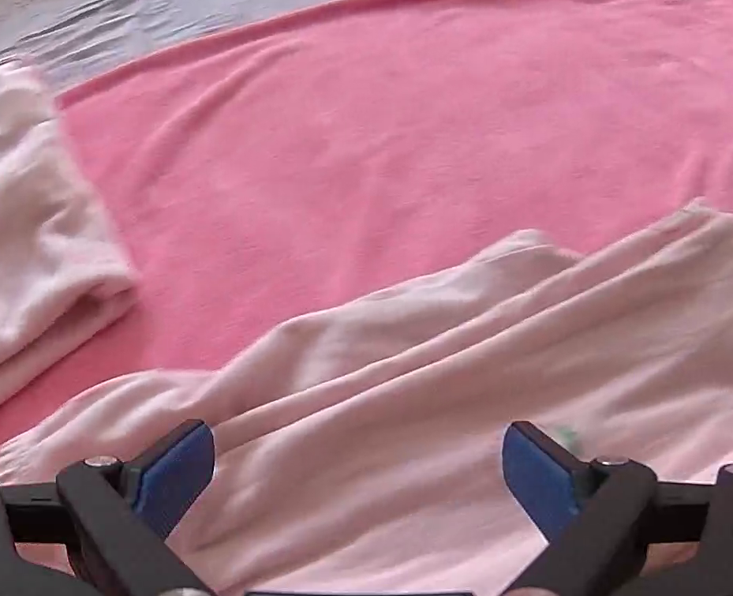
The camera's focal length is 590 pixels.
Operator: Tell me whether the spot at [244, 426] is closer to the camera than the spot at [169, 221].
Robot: yes
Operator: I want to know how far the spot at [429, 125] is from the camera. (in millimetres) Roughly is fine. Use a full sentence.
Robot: Seen from the camera, the spot at [429, 125] lies at a depth of 369 millimetres.
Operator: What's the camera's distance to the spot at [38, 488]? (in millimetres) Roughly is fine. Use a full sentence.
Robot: From the lens, the spot at [38, 488] is about 85 millimetres away.
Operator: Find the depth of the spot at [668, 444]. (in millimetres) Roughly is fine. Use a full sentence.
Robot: The spot at [668, 444] appears at a camera distance of 216 millimetres.
